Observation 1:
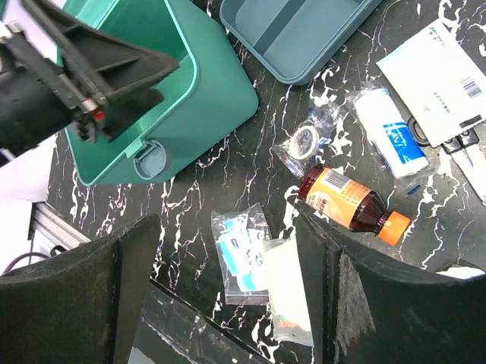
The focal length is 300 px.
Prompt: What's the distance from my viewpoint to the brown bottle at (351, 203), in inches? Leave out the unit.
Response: 10.6

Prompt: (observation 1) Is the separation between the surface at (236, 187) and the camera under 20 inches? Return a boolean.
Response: true

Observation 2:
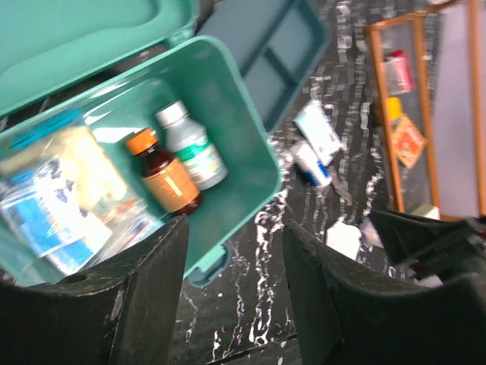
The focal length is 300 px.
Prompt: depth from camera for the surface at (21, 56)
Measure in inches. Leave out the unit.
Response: 7.7

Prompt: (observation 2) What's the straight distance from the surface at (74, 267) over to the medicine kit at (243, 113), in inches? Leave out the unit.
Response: 8.0

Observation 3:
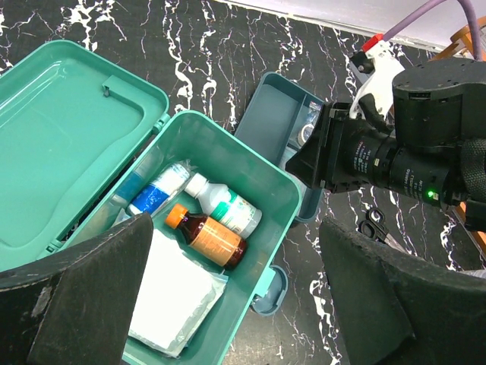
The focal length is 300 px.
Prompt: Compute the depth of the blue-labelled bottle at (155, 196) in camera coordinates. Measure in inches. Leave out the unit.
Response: 13.8

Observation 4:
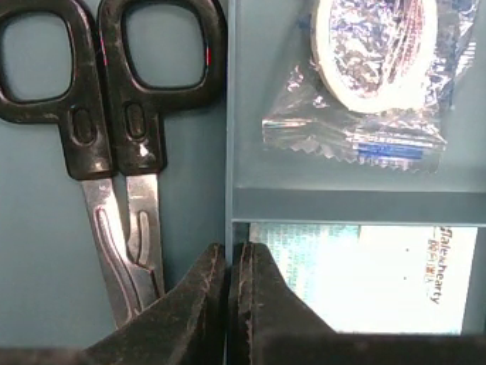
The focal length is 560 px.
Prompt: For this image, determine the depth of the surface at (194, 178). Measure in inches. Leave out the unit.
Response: 5.7

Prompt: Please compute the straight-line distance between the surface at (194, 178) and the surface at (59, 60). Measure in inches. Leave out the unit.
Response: 1.7

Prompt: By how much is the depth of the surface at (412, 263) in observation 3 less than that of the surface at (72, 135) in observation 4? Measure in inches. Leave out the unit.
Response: 1.9

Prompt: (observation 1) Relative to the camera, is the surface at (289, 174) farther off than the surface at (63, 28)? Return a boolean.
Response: true

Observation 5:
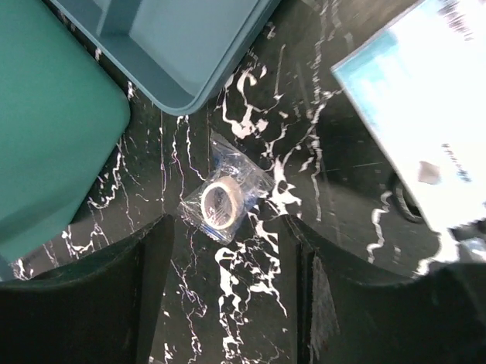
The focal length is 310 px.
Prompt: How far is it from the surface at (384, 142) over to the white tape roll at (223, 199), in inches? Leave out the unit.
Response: 4.1

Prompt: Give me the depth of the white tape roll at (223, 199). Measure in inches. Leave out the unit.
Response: 8.1

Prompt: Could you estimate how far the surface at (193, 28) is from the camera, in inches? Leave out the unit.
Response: 7.0

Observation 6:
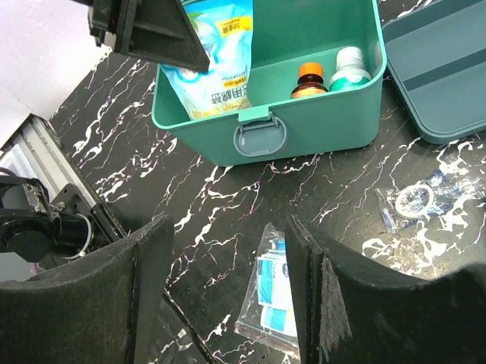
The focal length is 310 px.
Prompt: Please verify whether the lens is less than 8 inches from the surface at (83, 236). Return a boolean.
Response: false

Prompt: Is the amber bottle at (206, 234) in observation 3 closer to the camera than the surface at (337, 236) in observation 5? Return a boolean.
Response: false

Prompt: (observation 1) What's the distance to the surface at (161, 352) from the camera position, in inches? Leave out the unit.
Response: 18.3

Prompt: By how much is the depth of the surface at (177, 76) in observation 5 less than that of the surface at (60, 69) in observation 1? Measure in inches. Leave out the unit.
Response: 1.7

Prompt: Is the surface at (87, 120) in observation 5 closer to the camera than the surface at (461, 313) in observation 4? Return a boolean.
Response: false

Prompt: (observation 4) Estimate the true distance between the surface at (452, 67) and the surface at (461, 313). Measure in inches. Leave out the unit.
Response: 2.7

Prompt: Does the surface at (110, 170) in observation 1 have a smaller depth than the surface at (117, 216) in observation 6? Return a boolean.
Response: true

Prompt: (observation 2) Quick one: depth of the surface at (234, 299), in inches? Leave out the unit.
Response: 16.9

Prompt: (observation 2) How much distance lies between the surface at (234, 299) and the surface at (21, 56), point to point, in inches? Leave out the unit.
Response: 14.6

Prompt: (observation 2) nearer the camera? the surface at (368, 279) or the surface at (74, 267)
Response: surface at (368, 279)

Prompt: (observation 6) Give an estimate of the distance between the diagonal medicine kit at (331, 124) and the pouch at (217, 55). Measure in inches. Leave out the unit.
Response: 4.8

